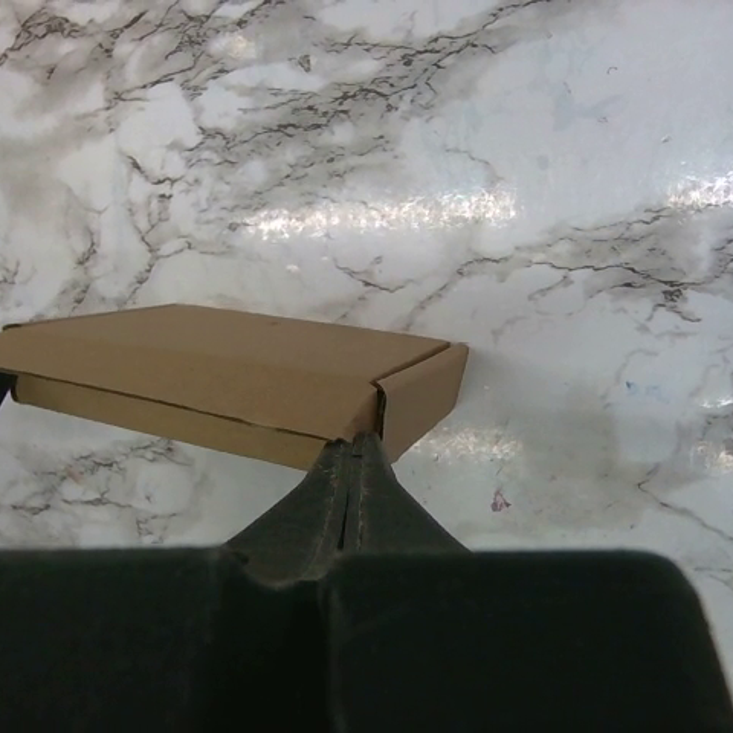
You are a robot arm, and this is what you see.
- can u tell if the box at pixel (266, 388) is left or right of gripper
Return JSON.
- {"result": "left"}
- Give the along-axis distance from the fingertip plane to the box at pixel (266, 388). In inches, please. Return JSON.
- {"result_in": 0.8}
